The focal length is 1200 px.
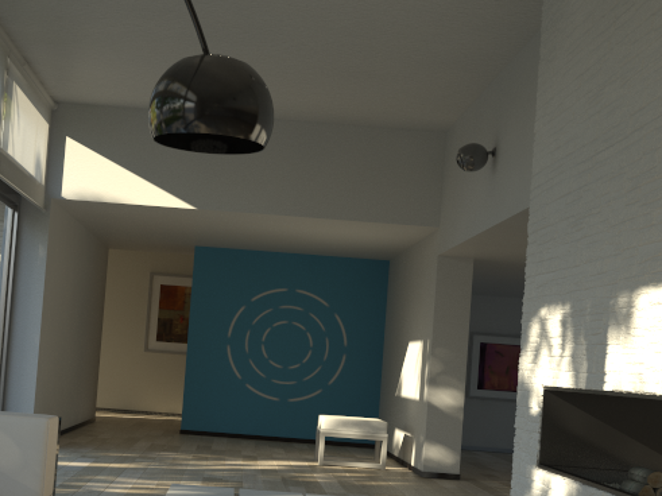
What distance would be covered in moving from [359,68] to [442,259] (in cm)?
251

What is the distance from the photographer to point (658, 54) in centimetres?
475

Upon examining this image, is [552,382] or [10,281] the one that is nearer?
[552,382]

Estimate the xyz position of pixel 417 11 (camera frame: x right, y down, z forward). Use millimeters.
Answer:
(508, -1407, 7270)

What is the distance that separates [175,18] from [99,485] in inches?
122

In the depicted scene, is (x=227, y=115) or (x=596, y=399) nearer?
(x=227, y=115)

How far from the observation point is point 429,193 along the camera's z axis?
10.7 metres

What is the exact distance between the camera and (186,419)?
13.7m

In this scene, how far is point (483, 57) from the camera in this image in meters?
8.21

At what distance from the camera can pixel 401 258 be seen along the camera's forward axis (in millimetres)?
13064

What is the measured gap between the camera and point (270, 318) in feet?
45.6

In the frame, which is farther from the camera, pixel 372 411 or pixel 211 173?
pixel 372 411

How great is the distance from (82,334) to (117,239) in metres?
1.26

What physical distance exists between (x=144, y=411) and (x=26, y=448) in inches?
543

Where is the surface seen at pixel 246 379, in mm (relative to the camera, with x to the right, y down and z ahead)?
(-986, 1527, 13795)

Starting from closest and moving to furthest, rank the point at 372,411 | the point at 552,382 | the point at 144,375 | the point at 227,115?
the point at 227,115
the point at 552,382
the point at 372,411
the point at 144,375

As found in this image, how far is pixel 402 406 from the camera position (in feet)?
39.4

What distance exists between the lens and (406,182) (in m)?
10.7

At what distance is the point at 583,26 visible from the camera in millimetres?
5885

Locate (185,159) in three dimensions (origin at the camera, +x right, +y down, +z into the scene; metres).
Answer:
(-1.29, -0.78, 10.53)

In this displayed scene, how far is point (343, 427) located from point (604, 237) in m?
6.03

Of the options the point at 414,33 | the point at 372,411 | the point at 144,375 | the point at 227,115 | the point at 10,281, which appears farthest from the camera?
the point at 144,375

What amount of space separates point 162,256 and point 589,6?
12.5 m
